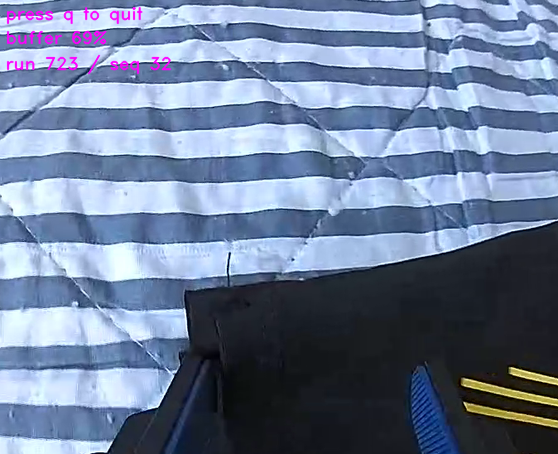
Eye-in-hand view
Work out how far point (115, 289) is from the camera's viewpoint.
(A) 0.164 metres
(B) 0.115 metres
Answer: (A) 0.164 metres
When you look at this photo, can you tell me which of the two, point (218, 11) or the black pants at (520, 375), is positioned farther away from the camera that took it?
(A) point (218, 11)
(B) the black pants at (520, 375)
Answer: (A) point (218, 11)
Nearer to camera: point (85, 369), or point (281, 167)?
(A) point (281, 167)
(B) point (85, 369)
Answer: (B) point (85, 369)
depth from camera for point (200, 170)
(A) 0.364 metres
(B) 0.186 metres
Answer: (B) 0.186 metres
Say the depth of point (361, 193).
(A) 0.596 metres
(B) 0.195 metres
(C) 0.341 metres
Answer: (B) 0.195 metres
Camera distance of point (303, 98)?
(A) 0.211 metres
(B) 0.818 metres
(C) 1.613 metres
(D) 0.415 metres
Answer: (A) 0.211 metres
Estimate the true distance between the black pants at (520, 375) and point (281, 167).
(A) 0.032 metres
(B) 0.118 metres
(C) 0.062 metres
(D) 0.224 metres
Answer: (B) 0.118 metres
